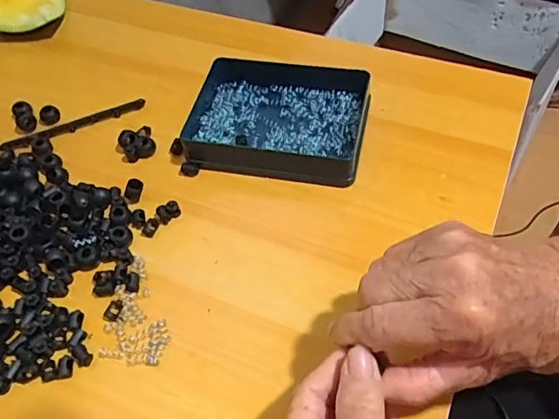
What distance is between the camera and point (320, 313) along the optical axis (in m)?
0.34

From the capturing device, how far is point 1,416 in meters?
0.32

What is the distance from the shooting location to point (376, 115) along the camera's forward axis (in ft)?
1.48

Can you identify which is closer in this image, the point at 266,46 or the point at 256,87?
the point at 256,87

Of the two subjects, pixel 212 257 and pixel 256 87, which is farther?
pixel 256 87

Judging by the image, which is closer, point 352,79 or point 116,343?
point 116,343

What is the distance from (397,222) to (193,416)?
20.3 cm

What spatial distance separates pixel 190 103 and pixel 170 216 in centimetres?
12.6

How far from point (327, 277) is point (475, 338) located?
5.97 inches

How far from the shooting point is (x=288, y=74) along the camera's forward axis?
1.513ft

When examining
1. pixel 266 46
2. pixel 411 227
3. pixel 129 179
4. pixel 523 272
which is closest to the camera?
pixel 523 272

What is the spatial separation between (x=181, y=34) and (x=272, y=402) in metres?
0.40

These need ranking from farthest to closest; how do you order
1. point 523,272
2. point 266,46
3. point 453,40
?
point 453,40 > point 266,46 > point 523,272

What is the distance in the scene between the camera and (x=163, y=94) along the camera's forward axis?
0.49 meters

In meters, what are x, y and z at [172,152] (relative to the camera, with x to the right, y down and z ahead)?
(-0.094, -0.050, 0.443)

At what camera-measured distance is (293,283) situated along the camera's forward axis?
1.176 feet

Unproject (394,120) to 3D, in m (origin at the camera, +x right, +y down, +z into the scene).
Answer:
(0.104, -0.080, 0.446)

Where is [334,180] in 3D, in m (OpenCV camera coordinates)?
(0.045, -0.023, 0.401)

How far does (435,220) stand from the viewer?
15.07 inches

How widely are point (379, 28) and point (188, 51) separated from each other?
0.68m

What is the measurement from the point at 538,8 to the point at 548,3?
0.02 metres

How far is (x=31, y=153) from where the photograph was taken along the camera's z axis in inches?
17.58

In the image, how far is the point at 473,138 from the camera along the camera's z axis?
0.42m
